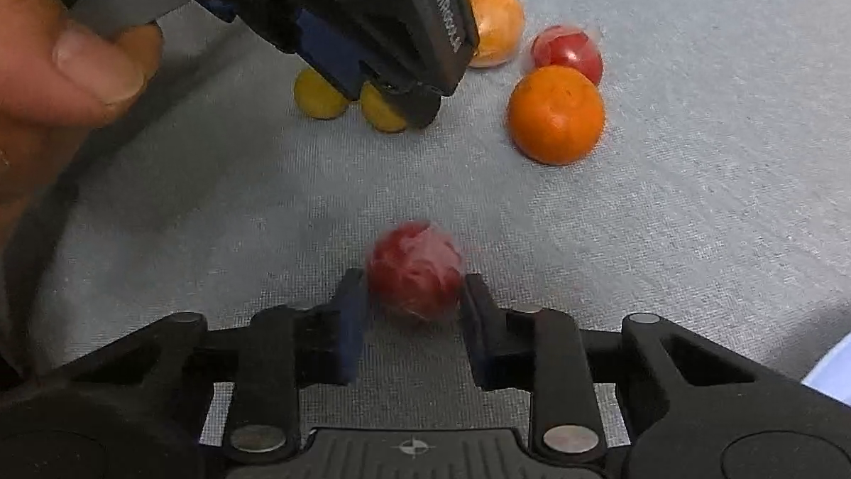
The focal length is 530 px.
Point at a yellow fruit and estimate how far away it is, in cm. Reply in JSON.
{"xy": [315, 96], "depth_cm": 22.8}
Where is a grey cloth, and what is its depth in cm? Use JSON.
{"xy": [784, 179], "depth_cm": 18.4}
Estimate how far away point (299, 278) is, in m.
0.19
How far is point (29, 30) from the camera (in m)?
0.07
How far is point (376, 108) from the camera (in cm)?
21.2
